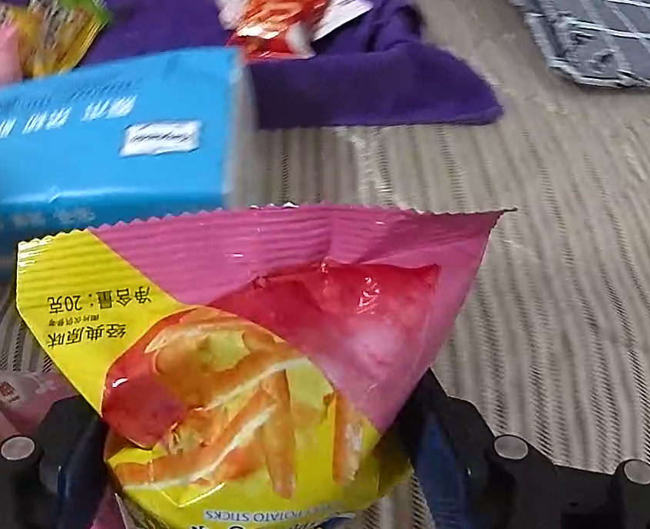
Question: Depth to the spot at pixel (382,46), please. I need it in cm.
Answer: I'd estimate 21 cm.

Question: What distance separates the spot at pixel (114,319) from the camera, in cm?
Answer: 8 cm from the camera.

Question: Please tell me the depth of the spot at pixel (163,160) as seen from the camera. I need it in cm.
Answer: 15 cm, roughly.

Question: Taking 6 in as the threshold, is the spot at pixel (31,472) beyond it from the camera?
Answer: Nope

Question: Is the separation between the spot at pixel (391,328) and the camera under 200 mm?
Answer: Yep

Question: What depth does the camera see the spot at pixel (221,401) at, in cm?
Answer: Maybe 7 cm.

